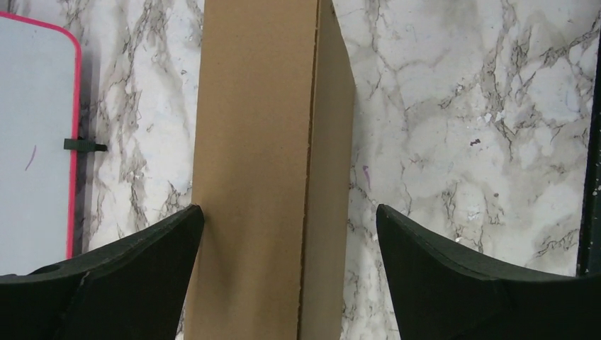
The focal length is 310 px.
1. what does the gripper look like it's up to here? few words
grasping or releasing an item
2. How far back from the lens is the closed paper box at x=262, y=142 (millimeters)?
About 145 mm
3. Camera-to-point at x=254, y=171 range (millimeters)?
About 146 mm
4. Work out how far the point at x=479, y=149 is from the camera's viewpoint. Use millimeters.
About 291 mm
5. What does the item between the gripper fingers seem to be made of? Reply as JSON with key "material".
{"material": "cardboard"}
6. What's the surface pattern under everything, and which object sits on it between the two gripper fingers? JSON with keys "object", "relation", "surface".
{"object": "brown box", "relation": "on", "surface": "marble-patterned surface"}
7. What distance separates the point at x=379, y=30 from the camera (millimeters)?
About 314 mm
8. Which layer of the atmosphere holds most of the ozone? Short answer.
the stratosphere
